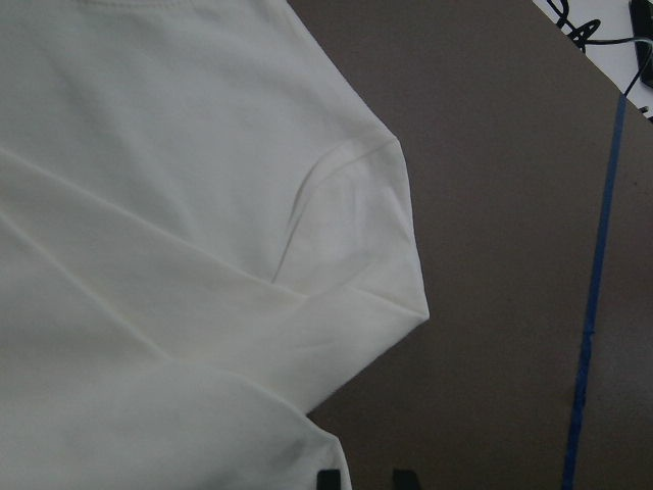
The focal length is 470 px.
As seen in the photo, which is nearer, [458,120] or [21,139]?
[21,139]

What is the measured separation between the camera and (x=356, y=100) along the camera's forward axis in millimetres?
258

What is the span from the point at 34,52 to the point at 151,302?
10.8cm

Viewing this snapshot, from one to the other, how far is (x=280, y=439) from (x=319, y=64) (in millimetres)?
186

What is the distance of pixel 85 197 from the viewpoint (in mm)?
182

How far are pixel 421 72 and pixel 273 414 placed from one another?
0.220 m

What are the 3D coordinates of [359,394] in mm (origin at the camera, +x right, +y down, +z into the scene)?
(15, 72, 224)

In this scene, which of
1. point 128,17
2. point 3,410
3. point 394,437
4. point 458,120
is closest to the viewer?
point 3,410

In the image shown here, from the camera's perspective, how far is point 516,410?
0.271 metres

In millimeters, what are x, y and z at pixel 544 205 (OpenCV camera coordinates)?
(149, -26, 324)

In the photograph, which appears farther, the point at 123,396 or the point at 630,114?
the point at 630,114

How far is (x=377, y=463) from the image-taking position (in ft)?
0.723

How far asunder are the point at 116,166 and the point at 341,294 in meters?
0.105

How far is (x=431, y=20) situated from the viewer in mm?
305

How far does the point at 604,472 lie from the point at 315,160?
26.7cm

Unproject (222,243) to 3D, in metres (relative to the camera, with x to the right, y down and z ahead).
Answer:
(-0.046, 0.000, 0.206)

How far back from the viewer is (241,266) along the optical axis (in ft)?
0.682

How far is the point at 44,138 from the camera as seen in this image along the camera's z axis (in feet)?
0.588

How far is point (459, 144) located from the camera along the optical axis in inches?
11.59

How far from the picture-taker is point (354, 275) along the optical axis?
8.82 inches

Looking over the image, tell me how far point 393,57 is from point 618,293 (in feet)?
0.779

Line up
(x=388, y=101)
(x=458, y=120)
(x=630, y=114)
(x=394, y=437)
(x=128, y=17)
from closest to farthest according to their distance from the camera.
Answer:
(x=128, y=17)
(x=394, y=437)
(x=388, y=101)
(x=458, y=120)
(x=630, y=114)

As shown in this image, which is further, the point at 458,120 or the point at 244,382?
the point at 458,120
